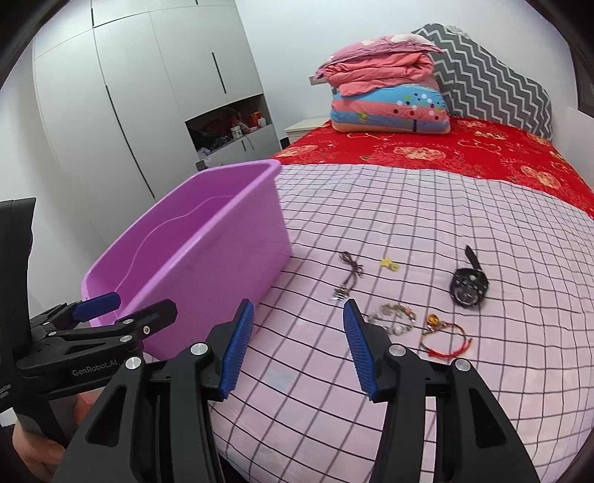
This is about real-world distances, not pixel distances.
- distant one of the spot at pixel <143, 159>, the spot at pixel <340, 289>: The spot at pixel <143, 159>
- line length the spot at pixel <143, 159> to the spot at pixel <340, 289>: 1650mm
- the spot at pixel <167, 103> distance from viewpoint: 1247mm
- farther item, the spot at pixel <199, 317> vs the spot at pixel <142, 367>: The spot at pixel <199, 317>
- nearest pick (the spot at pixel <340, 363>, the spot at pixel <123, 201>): The spot at pixel <340, 363>
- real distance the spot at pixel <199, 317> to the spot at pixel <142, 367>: 217mm
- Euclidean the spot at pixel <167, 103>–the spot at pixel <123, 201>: 815mm
